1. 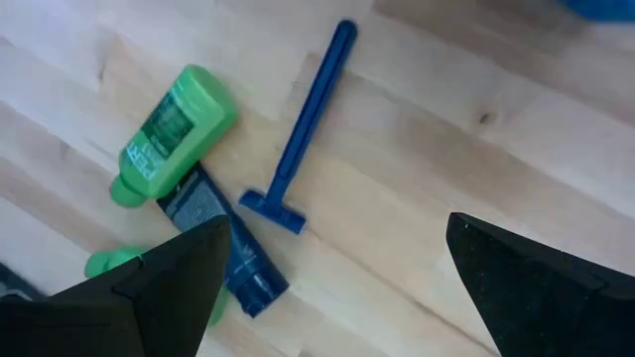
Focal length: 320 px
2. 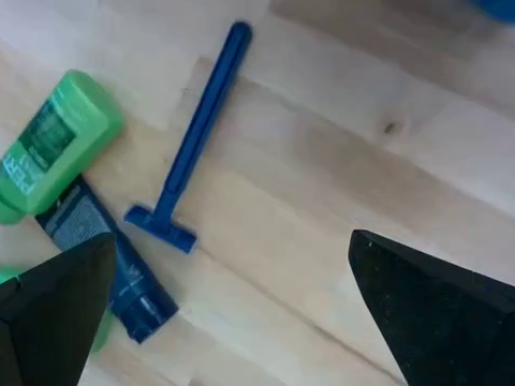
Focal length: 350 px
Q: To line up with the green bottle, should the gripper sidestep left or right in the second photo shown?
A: left
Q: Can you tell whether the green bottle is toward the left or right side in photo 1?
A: left
